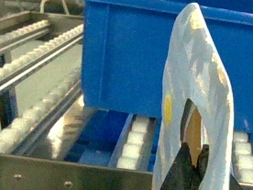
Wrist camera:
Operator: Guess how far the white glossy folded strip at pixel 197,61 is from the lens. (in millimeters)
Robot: About 104 millimeters.
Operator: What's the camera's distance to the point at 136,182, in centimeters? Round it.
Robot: The depth is 41 centimeters.
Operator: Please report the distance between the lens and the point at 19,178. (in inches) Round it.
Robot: The point at 19,178 sits about 17 inches away.
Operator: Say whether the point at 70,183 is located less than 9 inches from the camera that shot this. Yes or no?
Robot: no
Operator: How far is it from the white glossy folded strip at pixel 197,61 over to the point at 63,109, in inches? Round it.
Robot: 23 inches or so.
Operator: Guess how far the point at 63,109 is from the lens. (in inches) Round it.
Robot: It's 26 inches away.
